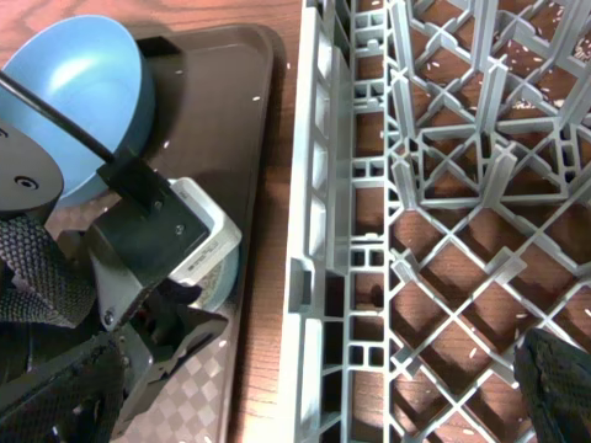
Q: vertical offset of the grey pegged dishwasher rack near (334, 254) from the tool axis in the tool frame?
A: Down 5.9 centimeters
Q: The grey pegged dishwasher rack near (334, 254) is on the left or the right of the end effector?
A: Right
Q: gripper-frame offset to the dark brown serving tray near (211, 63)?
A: Left 10.2 centimeters, up 4.9 centimeters and forward 34.8 centimeters
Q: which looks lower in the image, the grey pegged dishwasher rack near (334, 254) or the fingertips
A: The fingertips
